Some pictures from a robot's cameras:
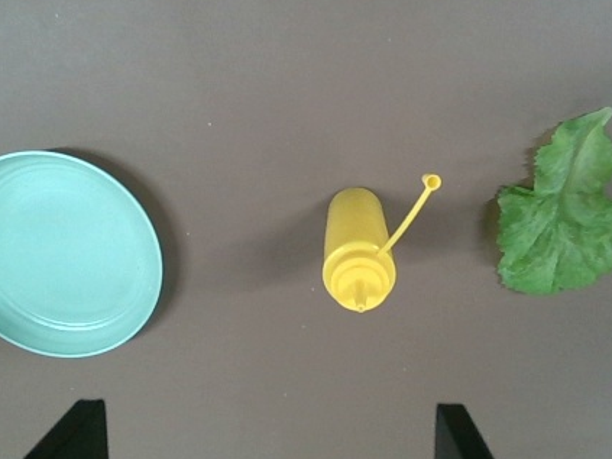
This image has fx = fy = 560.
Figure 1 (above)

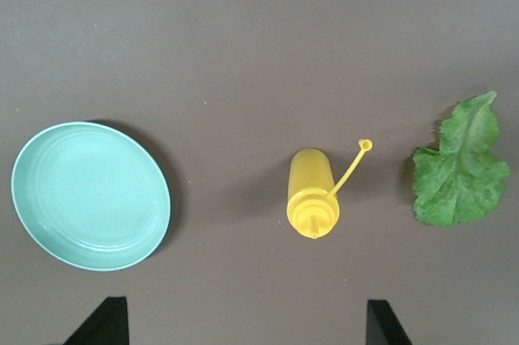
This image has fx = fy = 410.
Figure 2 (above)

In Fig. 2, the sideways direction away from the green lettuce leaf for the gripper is left.
